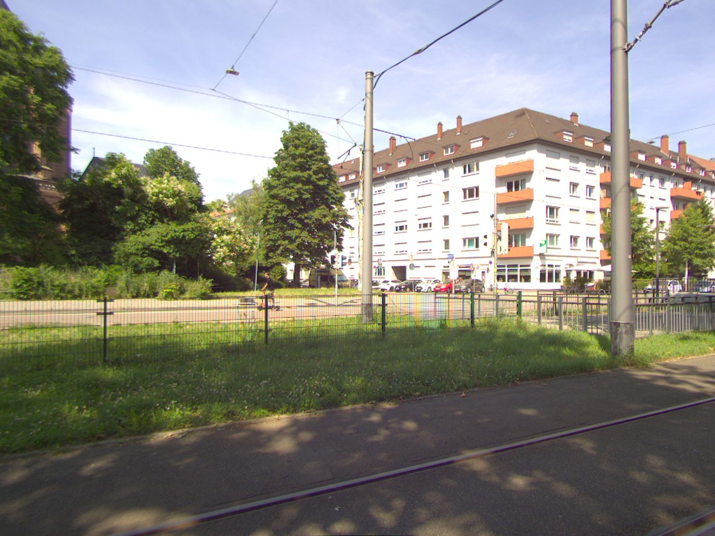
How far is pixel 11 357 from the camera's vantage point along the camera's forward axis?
7.17 meters

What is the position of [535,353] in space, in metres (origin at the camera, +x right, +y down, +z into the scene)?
(3.09, 1.42, 7.56)

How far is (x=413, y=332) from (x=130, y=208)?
2819 centimetres

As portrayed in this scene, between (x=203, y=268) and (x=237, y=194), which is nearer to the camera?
(x=203, y=268)

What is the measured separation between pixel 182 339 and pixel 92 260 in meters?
27.3

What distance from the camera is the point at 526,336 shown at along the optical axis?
30.4 ft

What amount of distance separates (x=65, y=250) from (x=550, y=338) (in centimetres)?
3271

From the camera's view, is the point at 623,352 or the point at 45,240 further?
the point at 45,240

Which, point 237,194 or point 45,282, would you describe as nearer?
point 45,282

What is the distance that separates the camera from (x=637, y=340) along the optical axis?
8660 mm

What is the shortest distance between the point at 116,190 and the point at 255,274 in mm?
17368

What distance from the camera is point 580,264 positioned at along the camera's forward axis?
1740 inches

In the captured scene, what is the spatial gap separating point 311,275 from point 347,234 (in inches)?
660

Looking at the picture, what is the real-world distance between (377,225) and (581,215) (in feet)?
86.9

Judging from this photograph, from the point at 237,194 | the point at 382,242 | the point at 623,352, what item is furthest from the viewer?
the point at 382,242

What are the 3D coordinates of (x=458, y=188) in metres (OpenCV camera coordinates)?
(12.20, -9.15, 52.72)

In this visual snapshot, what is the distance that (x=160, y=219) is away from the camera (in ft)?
111

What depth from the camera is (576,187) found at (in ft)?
162

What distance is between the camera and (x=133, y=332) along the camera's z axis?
10754mm

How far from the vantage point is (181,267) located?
33304 mm

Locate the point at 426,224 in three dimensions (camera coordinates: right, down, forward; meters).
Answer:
(9.00, -5.47, 56.63)

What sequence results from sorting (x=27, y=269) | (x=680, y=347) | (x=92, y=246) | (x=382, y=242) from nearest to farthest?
(x=680, y=347)
(x=27, y=269)
(x=92, y=246)
(x=382, y=242)

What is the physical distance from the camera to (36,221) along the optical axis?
30.2m
